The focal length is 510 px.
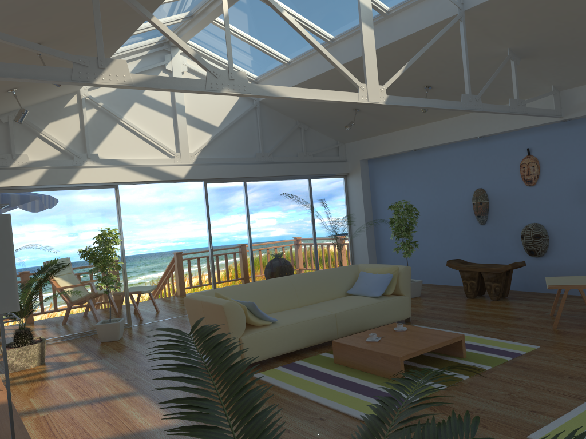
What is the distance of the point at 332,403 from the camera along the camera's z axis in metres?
3.56

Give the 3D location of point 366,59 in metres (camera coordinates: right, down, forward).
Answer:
(0.62, -1.36, 4.29)

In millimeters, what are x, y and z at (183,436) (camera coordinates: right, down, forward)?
(-706, 1399, 3269)

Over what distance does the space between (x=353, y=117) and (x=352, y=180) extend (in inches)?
57.8

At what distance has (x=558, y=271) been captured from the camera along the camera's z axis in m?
6.58

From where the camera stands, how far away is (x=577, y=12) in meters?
4.82

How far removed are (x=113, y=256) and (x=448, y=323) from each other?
4.44 meters

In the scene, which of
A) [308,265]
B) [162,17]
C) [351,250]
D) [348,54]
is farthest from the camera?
[351,250]

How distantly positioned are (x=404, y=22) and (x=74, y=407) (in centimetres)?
509

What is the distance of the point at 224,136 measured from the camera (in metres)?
8.01

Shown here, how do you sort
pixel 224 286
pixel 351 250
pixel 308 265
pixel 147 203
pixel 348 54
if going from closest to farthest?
pixel 348 54, pixel 224 286, pixel 308 265, pixel 351 250, pixel 147 203

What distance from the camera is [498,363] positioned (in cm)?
408

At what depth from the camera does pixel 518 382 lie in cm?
366

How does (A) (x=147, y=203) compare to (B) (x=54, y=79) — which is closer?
(B) (x=54, y=79)

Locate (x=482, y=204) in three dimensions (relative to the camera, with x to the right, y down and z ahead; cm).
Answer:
(273, -21, 731)

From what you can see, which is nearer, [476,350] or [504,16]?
[476,350]

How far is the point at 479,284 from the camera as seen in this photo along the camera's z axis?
679 cm

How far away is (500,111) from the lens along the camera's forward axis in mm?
5437

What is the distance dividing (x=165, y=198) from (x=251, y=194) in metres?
6.43

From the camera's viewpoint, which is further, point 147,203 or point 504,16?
point 147,203

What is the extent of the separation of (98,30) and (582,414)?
3.69 metres

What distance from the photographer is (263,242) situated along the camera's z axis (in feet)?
27.3

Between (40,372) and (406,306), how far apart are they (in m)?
3.89
